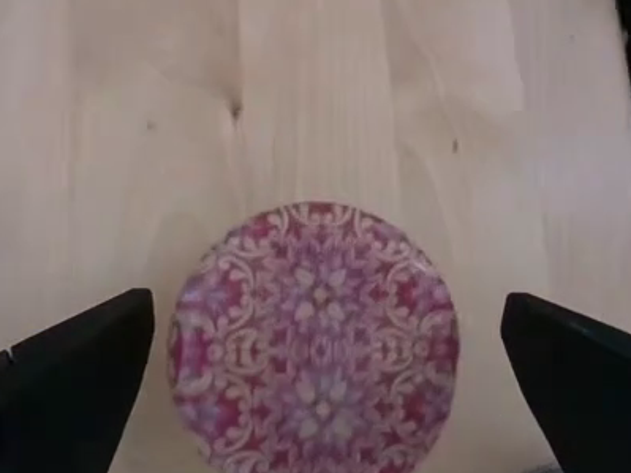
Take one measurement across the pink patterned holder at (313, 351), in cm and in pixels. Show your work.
Actual span ≈ 6.7 cm
Edge pixels: (170, 351), (457, 351)
Span in pixels = 457 - 170 = 287 px
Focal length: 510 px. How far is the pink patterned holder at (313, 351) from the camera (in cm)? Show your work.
Depth = focal length · actual span / span in pixels = 510 · 6.7 / 287 = 11.9 cm
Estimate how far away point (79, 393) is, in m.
0.077
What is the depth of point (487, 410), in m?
0.162
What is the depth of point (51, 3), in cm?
15.4
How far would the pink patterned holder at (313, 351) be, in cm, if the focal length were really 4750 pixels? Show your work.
Depth = focal length · actual span / span in pixels = 4750 · 6.7 / 287 = 110.9 cm
